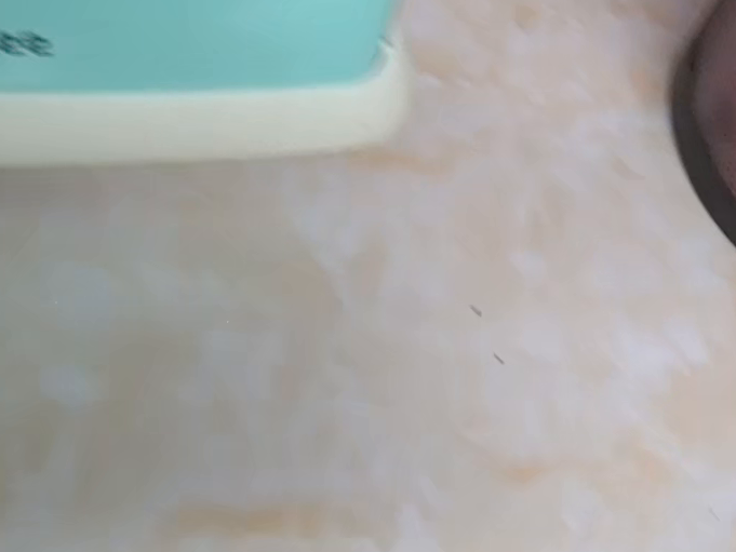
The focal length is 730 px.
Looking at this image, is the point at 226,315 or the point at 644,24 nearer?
the point at 226,315

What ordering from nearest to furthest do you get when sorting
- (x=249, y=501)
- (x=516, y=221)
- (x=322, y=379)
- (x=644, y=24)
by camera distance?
(x=249, y=501) → (x=322, y=379) → (x=516, y=221) → (x=644, y=24)

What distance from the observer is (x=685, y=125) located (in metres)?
0.34

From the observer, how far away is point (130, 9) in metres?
0.22

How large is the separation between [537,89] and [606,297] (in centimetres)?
10.5

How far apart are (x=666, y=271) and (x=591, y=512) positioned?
0.377 feet

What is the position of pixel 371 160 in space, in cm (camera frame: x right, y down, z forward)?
(0.4, -4.5, 31.1)

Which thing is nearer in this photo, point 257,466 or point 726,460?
point 257,466

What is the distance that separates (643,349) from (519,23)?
168 millimetres

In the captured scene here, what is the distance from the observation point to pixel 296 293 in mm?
280

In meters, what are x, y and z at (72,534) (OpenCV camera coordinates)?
(-0.085, 0.073, 0.234)

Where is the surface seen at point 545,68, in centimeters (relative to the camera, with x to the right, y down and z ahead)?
(9.0, -9.7, 35.3)

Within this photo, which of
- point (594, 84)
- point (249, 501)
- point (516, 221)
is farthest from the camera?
point (594, 84)

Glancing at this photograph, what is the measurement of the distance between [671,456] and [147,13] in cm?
24.0

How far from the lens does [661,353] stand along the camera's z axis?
29.9 cm

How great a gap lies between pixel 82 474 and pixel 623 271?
0.22m

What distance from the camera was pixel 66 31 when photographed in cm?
22.8

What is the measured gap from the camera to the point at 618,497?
26.9cm

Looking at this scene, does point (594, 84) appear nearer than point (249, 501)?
No

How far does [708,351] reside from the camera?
0.30 m

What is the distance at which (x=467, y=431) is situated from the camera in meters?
0.27

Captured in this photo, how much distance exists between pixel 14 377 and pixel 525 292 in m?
0.18

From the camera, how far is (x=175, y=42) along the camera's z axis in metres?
0.24
